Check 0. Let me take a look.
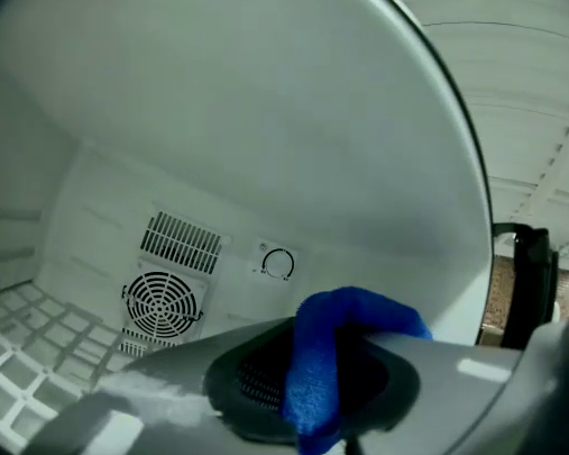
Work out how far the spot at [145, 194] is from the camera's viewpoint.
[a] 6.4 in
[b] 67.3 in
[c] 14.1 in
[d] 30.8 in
[a]
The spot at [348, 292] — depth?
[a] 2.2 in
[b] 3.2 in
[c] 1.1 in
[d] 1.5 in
[b]
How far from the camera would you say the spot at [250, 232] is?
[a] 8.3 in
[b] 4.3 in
[a]
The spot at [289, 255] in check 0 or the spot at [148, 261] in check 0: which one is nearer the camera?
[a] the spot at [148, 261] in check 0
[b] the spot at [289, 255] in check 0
[a]
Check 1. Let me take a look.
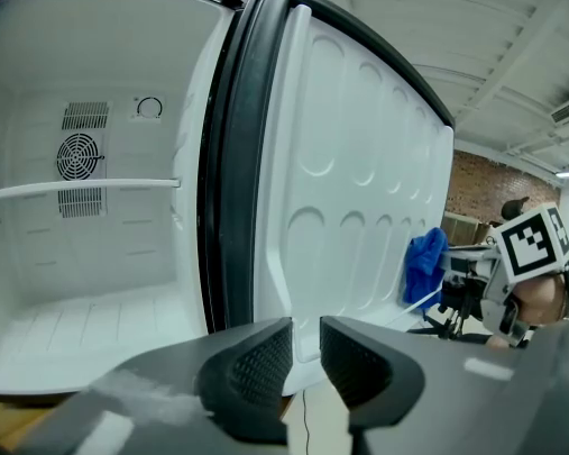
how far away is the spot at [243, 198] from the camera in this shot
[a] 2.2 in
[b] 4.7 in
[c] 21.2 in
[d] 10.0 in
[b]
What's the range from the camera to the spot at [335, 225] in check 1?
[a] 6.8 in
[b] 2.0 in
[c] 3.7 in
[a]
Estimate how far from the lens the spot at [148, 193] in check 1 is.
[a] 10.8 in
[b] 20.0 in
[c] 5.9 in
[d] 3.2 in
[a]
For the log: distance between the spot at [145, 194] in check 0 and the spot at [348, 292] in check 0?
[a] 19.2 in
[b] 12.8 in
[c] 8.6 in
[c]
